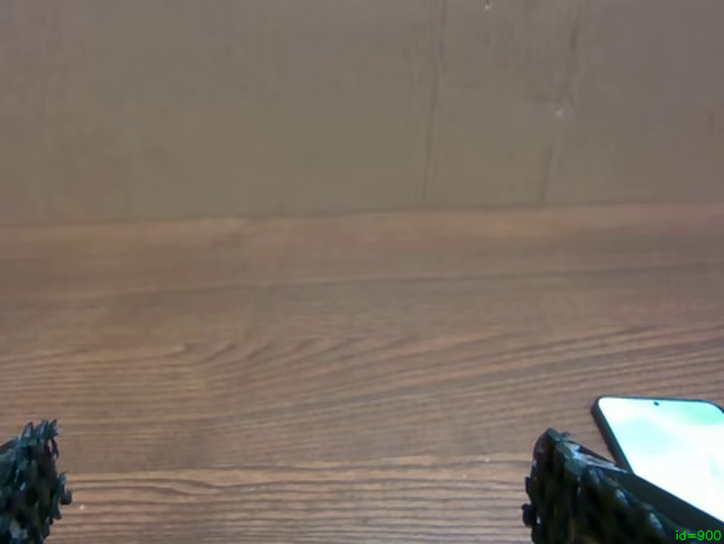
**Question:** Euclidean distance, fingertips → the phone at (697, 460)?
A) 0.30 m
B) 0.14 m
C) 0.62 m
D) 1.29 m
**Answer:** A

